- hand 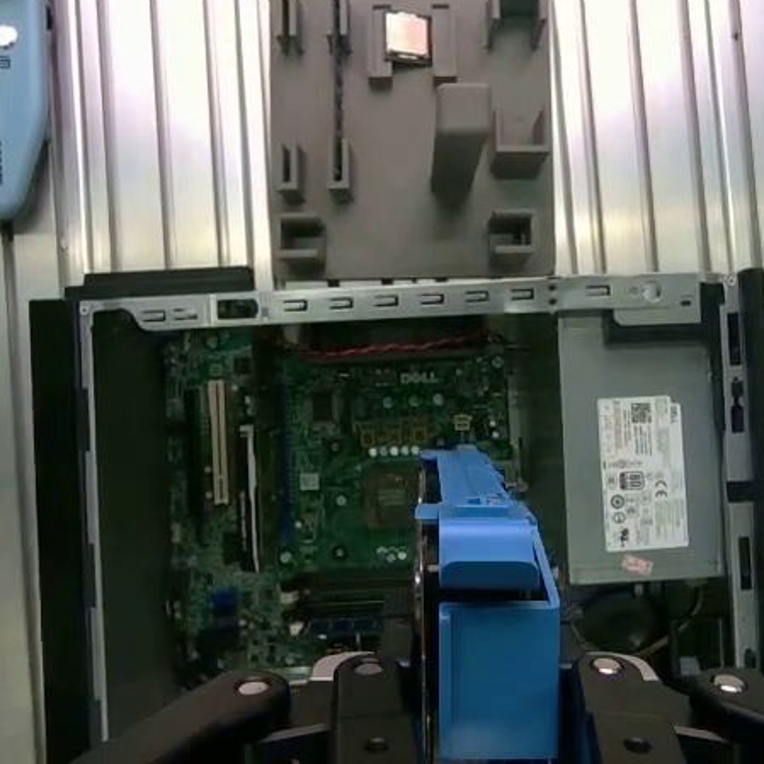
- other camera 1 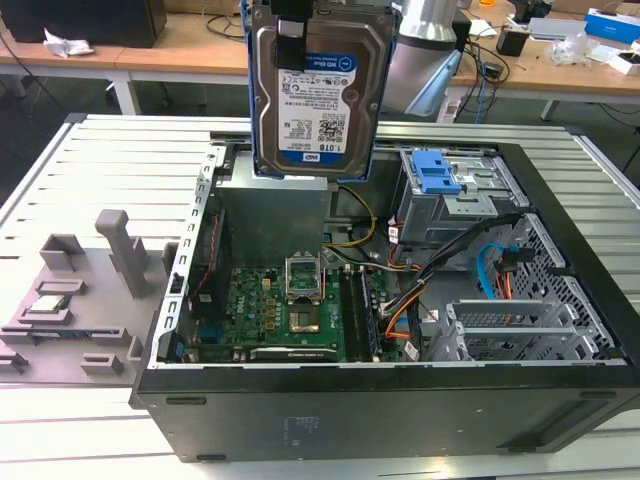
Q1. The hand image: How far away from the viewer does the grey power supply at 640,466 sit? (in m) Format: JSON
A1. {"result_m": 0.343}

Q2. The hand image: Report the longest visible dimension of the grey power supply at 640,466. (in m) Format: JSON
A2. {"result_m": 0.119}

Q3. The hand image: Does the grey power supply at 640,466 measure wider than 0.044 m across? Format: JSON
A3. {"result": true}

